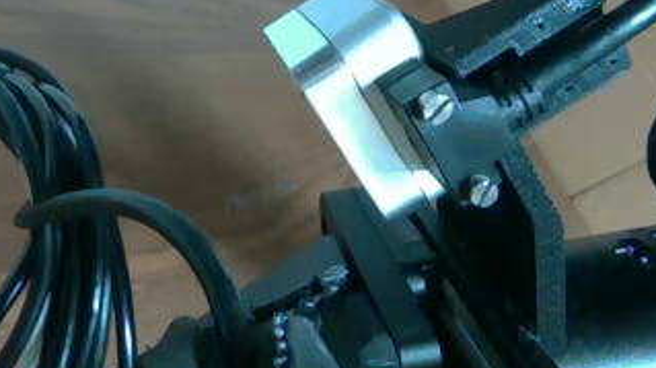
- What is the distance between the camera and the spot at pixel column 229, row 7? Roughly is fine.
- 65 cm.
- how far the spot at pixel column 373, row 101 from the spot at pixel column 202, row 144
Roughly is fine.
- 44 cm.
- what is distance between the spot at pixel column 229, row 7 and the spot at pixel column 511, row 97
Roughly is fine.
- 57 cm.
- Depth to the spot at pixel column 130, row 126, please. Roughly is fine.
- 51 cm.
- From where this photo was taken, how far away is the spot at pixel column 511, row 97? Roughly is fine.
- 13 cm.
